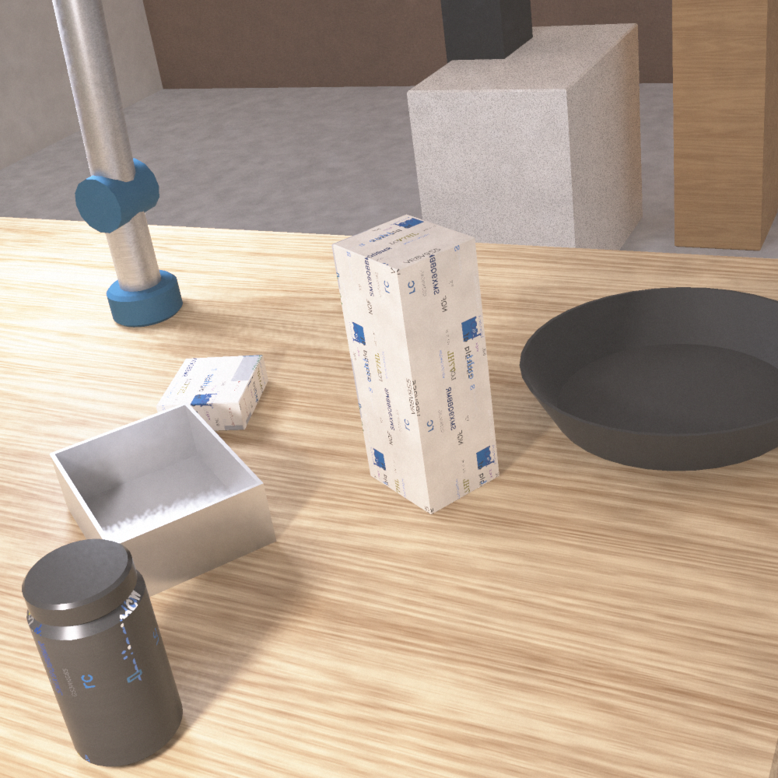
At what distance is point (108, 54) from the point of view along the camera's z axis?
1.048 metres

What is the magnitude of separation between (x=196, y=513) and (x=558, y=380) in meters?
0.333

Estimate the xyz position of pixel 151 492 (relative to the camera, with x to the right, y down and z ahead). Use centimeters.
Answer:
(-18.5, 8.0, 87.8)

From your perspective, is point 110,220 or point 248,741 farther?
point 110,220

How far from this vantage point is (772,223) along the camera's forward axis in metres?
2.759

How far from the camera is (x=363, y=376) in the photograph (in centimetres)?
80.7

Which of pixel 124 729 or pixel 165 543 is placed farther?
pixel 165 543

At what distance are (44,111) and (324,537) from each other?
3.889m

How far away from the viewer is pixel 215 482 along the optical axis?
0.877m

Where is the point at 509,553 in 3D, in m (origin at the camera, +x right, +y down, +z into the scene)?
(0.081, 0.110, 0.757)

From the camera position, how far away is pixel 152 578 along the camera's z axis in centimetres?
76.4

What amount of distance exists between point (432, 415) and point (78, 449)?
0.930 ft

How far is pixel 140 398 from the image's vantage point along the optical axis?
3.356 feet

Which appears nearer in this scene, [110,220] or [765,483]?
[765,483]

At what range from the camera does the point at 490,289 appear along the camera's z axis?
3.701ft

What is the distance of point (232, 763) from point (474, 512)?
26.0cm

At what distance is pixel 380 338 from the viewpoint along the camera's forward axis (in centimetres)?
76.6
